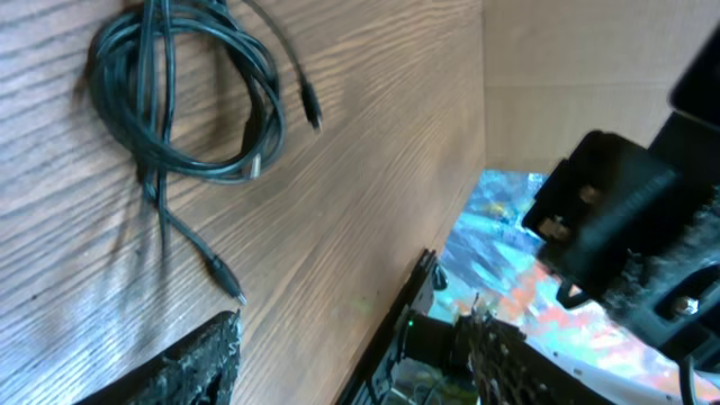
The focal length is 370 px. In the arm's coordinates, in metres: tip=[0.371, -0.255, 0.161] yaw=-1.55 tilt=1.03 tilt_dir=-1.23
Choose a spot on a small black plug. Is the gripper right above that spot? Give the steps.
Small black plug: pixel (313, 113)
Going straight down, the gripper lands at: (74, 233)
Offset right in the picture ≈ 0.184 m
Offset up in the picture ≈ 0.070 m
Picture right, in the arm's axes = (cos(yaw), sin(yaw)) = (cos(-1.55), sin(-1.55)) = (0.021, -1.000)
Picture up, in the arm's axes = (-sin(yaw), cos(yaw)) = (1.000, 0.021)
Move = offset right × picture right + offset up × picture up = 0.184 × (0.021, -1.000) + 0.070 × (1.000, 0.021) = (0.074, -0.183) m
New position = tip + move = (0.371, -0.255) + (0.074, -0.183) = (0.445, -0.438) m
Distance to move = √(0.074² + (-0.183)²) = 0.197 m
Lined up (within 0.02 m)? 0.197 ≥ 0.02, so no
